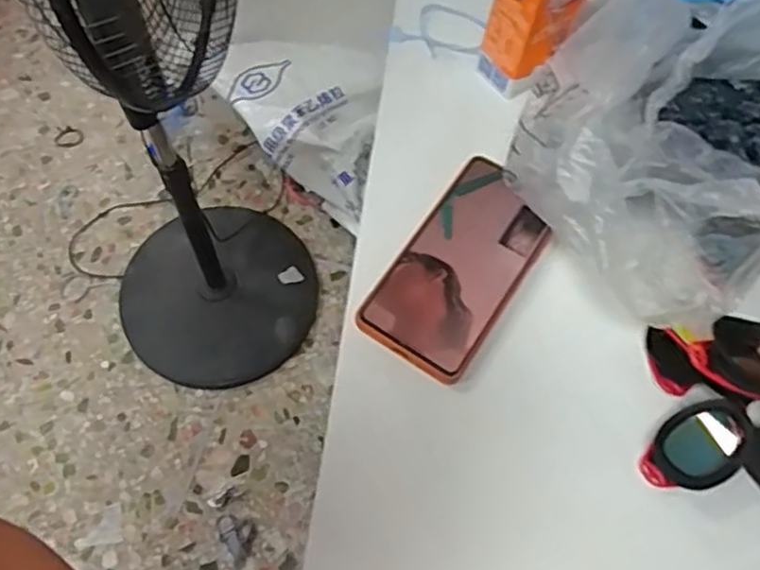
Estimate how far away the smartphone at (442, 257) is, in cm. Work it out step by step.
Edge pixels: (499, 166), (383, 345)
True size across the view ≈ 14.5 cm
Size in pixels = √((499 − 383)² + (345 − 166)²) = 213 px
Focal length ≈ 680 px
Depth = focal length × true size ÷ size in pixels = 680 × 14.5 ÷ 213 = 46.3 cm
